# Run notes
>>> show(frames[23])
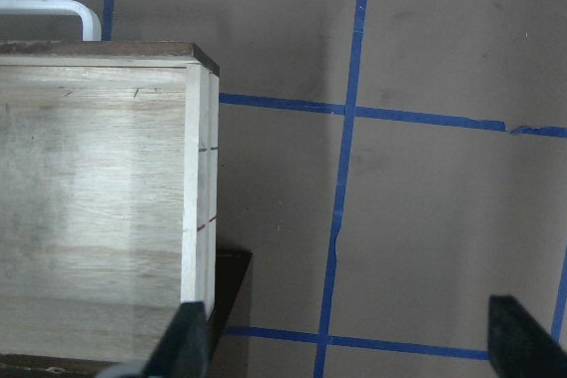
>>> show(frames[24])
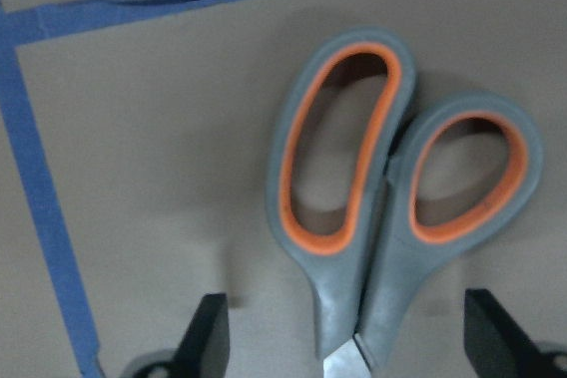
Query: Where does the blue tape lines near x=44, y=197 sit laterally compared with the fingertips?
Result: left 9.8 centimetres
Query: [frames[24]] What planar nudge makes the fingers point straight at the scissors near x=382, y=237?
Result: right 1.1 centimetres, then up 3.0 centimetres
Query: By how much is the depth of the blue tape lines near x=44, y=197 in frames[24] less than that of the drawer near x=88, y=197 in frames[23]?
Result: 19.7 centimetres
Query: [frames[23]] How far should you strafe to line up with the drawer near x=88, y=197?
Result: left 17.9 centimetres
